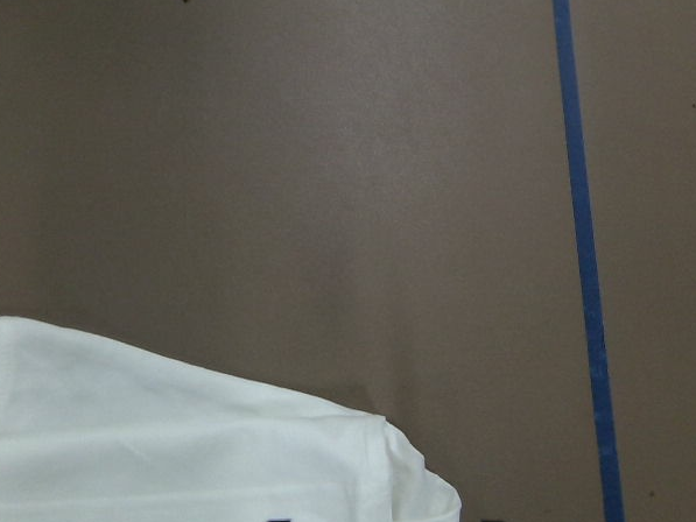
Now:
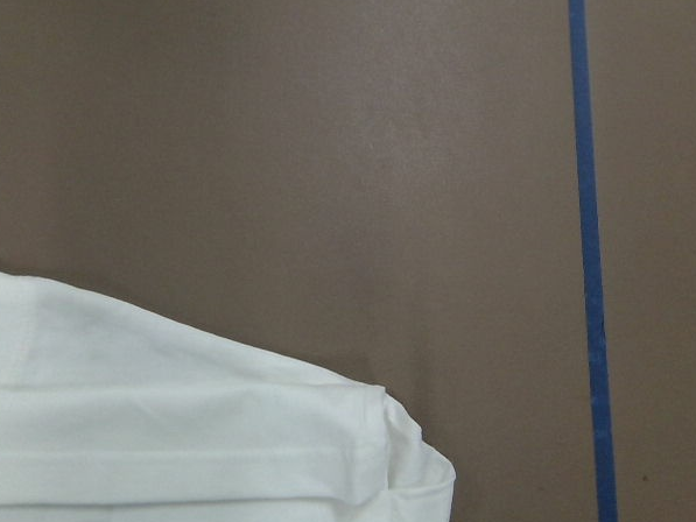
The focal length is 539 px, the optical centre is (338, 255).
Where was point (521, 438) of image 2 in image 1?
[526, 460]
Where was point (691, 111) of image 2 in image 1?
[682, 115]
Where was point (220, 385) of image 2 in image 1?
[213, 421]
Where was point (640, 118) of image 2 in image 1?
[631, 124]
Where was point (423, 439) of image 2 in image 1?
[426, 467]
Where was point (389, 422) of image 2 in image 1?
[391, 452]
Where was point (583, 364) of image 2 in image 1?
[585, 379]
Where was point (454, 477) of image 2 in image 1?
[459, 505]
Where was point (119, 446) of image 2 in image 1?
[109, 492]
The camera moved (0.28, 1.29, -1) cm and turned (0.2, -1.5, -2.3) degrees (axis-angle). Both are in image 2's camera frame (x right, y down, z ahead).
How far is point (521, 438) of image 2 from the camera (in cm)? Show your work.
Same point in image 1: (526, 460)
Lens distortion: small
Corrected for the turn = (526, 460) rotated by (-0.2, 1.5, 2.3) degrees = (534, 472)
Disparity in y = 472 - 438 = 34 px
Pixels from centre = 472 - 255 = 217 px
Depth = (focal length · move down - pixels from centre · move ahead) / disparity = (539 · 1.29 - 217 · (-1)) / 34 = (695.31 - (-217)) / 34 = 912.31 / 34 = 26.8 cm
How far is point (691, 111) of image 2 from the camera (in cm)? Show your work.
Same point in image 1: (682, 115)
Lens distortion: small
Corrected for the turn = (682, 115) rotated by (-0.2, 1.5, 2.3) degrees = (707, 129)
Disparity in y = 129 - 111 = 18 px
Pixels from centre = 129 - 255 = -126 px
Depth = (focal length · move down - pixels from centre · move ahead) / disparity = (539 · 1.29 - (-126) · (-1)) / 18 = (695.31 - 126) / 18 = 569.31 / 18 = 31.6 cm
